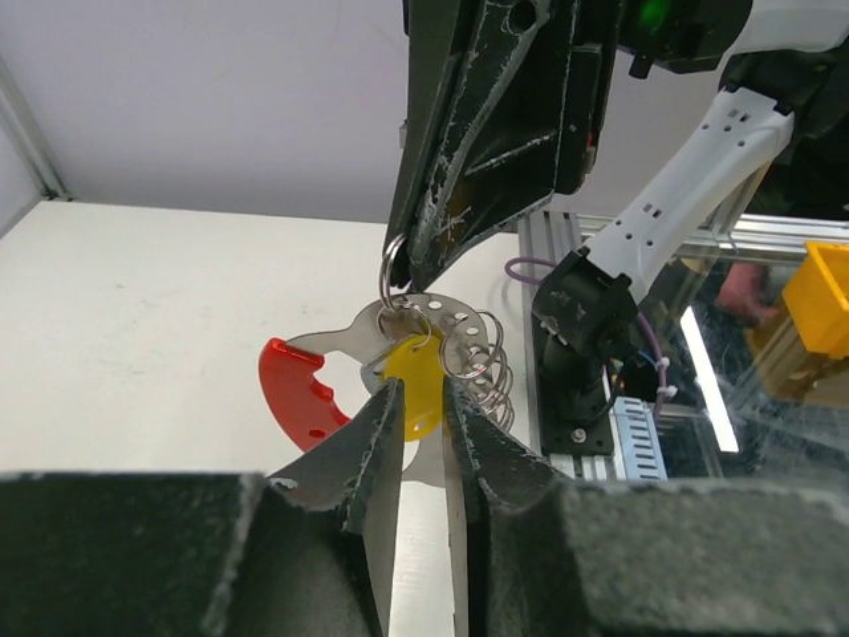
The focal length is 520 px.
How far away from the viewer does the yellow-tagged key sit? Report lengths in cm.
~16.0 cm
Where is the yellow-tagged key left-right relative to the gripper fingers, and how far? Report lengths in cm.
Left by 0.3 cm
